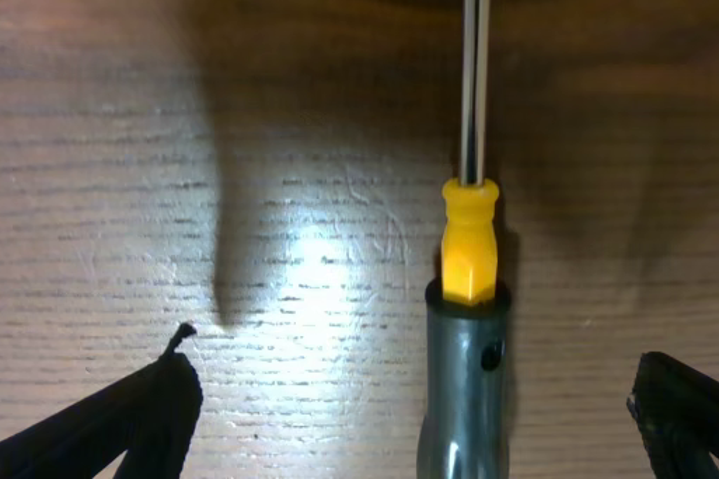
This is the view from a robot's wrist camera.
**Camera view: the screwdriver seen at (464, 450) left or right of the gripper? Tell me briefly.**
To bring the tool in line with the screwdriver seen at (464, 450), nudge it right.

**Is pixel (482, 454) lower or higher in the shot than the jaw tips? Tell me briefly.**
In the shot, pixel (482, 454) appears lower than the jaw tips.

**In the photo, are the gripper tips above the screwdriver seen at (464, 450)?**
Yes.

